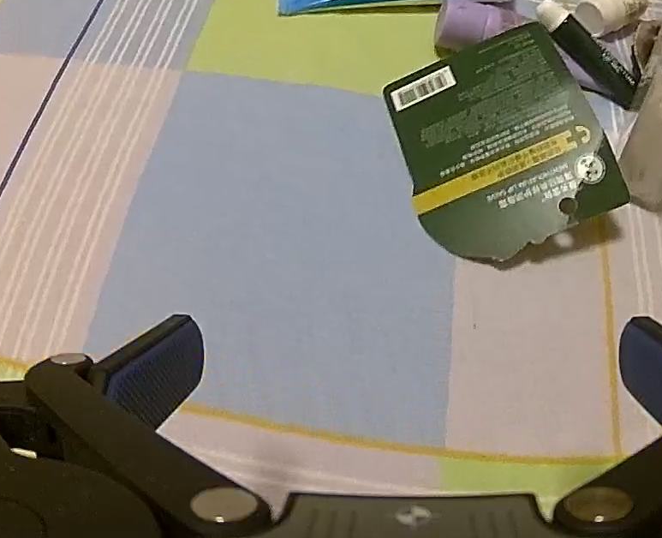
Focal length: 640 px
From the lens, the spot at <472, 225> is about 26.9 cm away.
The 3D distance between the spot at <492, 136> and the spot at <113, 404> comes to 23.0 cm.
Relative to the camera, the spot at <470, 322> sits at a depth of 25.7 cm.
